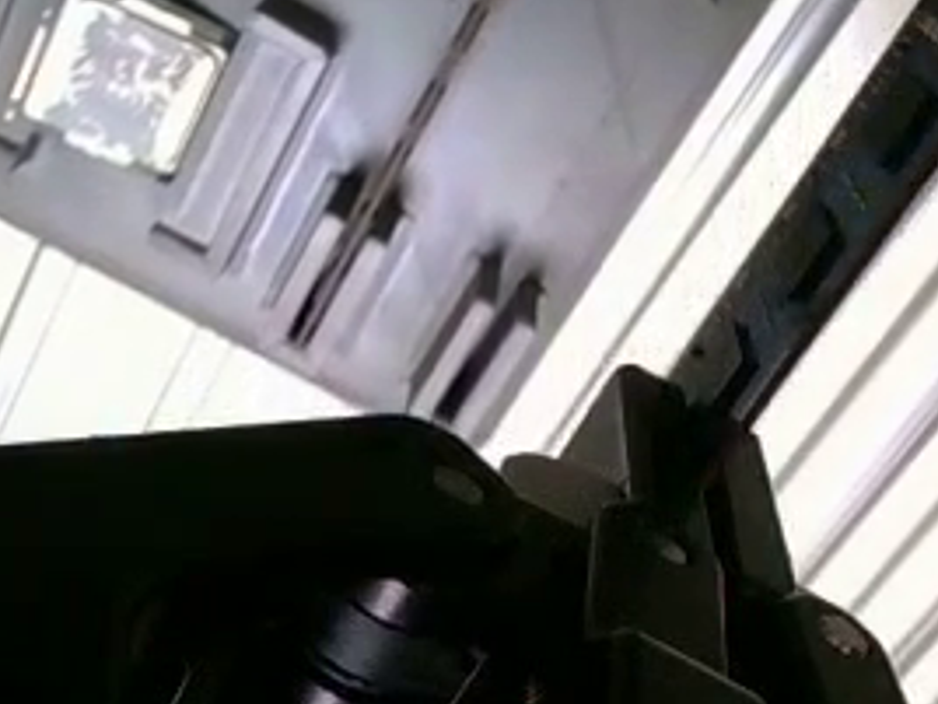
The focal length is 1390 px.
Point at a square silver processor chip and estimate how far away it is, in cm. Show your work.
Position in the image: (124, 71)
Endpoints: (83, 153), (154, 1)
Apparent span = √((154 − 83)² + (153 − 1)²) = 168 px
Actual span ≈ 3.5 cm
Depth = focal length × actual span ÷ apparent span = 1390 × 3.5 ÷ 168 = 29.0 cm
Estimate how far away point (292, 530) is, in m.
0.095
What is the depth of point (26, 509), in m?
0.085
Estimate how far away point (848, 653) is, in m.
0.121
